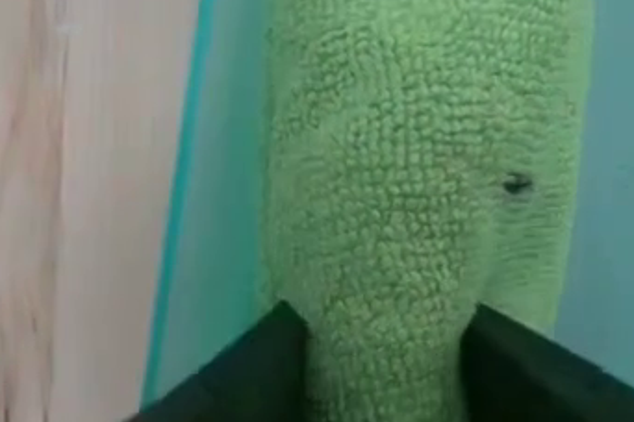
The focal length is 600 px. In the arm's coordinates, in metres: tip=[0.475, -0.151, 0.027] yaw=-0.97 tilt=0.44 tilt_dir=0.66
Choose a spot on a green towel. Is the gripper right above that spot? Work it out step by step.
Green towel: pixel (431, 36)
Where the gripper would land: (375, 317)
Gap right in the picture ~ 0.007 m
Gap up in the picture ~ 0.046 m
Picture right, in the arm's axes = (cos(yaw), sin(yaw)) = (cos(-0.97), sin(-0.97)) = (0.565, -0.825)
Picture up, in the arm's axes = (-sin(yaw), cos(yaw)) = (0.825, 0.565)
Move = gap right * picture right + gap up * picture up = 0.007 * (0.565, -0.825) + 0.046 * (0.825, 0.565) = (0.042, 0.020) m
Target = tip + move = (0.475, -0.151) + (0.042, 0.020) = (0.517, -0.131) m
Distance to move = sqrt(0.042**2 + 0.020**2) = 0.047 m
Lined up (within 0.02 m)? 0.047 >= 0.02, so no
